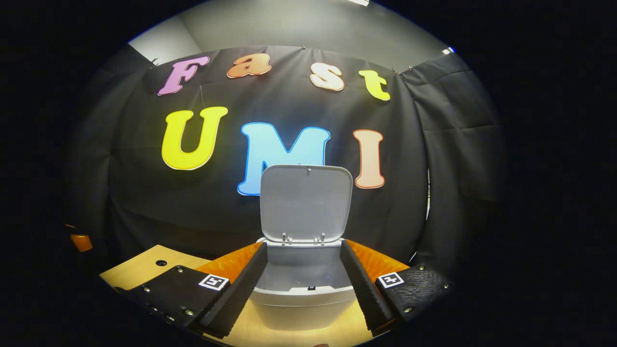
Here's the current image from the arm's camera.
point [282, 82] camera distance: 54.3 cm.
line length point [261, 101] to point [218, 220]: 54.5 cm.
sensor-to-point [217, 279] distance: 6.2 cm.
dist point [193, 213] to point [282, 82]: 70.4 cm.
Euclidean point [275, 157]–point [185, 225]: 48.1 cm.
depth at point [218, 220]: 48.1 cm.
